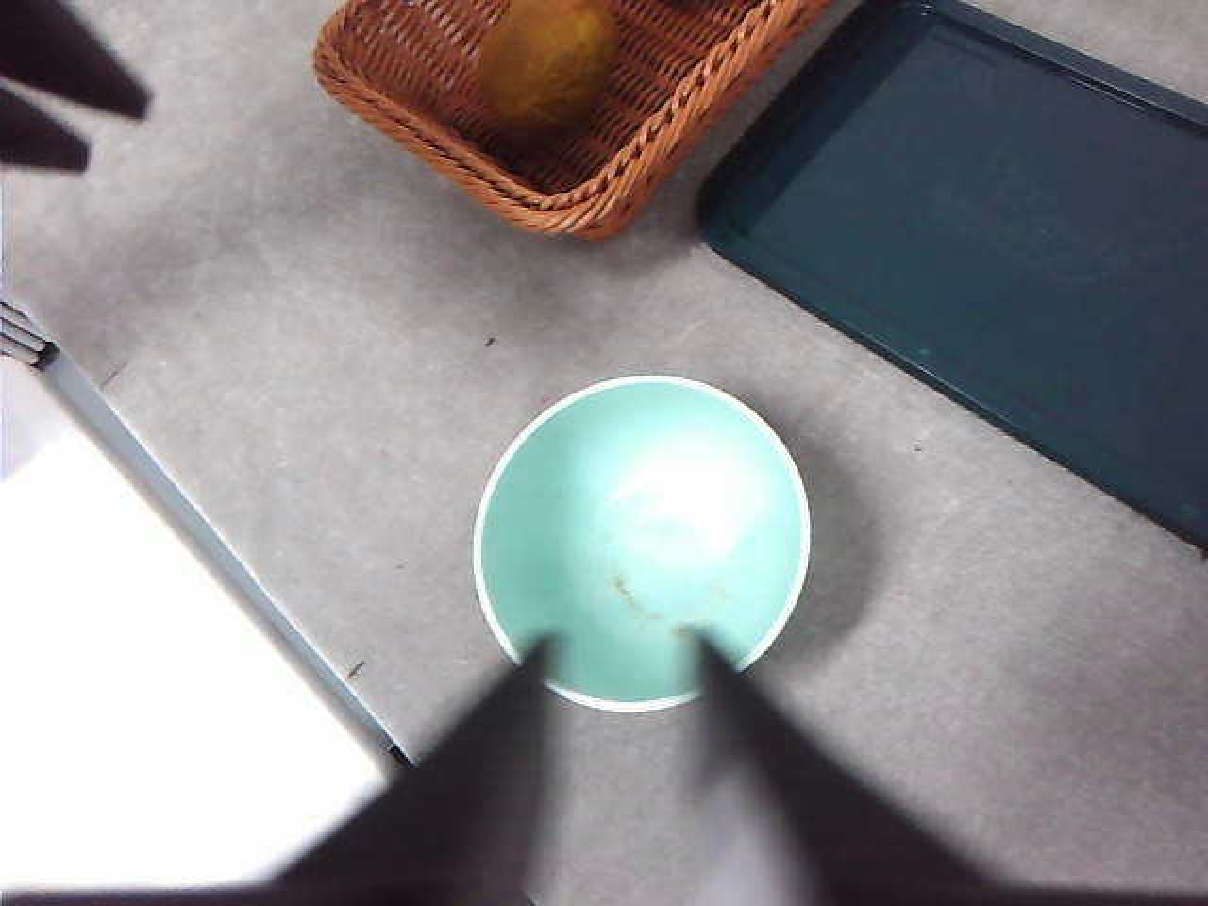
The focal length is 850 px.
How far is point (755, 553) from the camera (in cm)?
33.0
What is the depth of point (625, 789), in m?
0.322
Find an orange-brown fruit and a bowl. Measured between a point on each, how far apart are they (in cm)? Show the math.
Orange-brown fruit: pixel (542, 59), depth ≈ 37.9 cm
Bowl: pixel (642, 540), depth ≈ 35.1 cm
Gap in the image plane ≈ 21.5 cm
Depth gap = 37.9 - 35.1 = 2.8 cm
Straight-line distance = sqrt(gap in the image plane^2 + depth gap^2) = sqrt(21.5^2 + 2.8^2) = 21.7 cm
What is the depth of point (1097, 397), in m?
0.325
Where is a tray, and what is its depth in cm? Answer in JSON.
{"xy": [1001, 244], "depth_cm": 35.5}
